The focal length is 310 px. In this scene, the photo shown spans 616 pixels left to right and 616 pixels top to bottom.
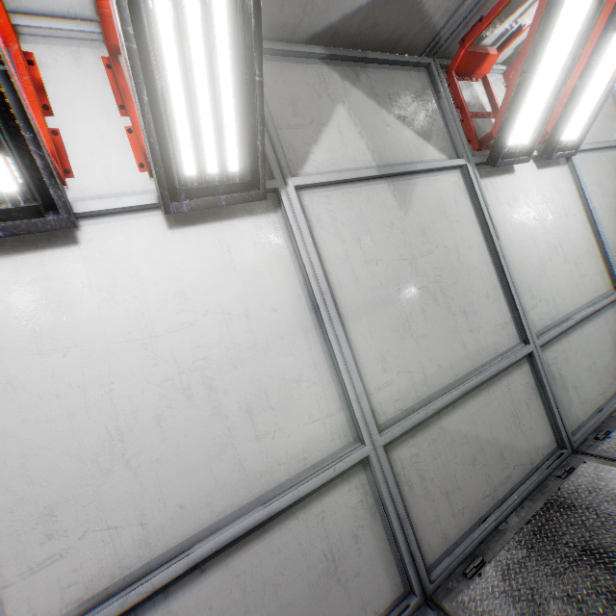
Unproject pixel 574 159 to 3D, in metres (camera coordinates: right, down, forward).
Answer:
(3.30, -1.84, 3.82)

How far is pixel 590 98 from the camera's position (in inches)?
126

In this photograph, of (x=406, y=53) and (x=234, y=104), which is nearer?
(x=234, y=104)

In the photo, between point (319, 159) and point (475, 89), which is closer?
point (319, 159)

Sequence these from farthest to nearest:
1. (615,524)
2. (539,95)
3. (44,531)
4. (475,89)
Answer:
(475,89) > (539,95) > (615,524) > (44,531)

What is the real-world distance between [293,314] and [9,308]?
143 centimetres

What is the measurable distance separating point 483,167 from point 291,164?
215cm

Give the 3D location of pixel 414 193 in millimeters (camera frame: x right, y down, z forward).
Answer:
(919, -985, 2660)

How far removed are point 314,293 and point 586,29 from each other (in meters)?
3.24

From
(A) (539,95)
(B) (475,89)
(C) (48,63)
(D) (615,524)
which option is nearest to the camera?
(C) (48,63)

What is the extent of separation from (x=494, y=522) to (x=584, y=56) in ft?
14.0

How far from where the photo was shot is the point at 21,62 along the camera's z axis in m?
1.57

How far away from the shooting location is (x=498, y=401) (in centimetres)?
268

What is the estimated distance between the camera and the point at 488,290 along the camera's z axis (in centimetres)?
286

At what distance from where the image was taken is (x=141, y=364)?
1.63 m

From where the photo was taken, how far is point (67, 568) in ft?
4.55

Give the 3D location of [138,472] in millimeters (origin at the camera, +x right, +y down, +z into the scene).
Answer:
(-854, 825, 1548)

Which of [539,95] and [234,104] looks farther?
[539,95]

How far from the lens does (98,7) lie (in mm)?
1626

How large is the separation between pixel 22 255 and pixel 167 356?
2.73 feet

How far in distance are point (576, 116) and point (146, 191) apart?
4.25m

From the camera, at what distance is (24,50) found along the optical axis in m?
1.64

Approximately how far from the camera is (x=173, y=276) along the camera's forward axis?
1762mm
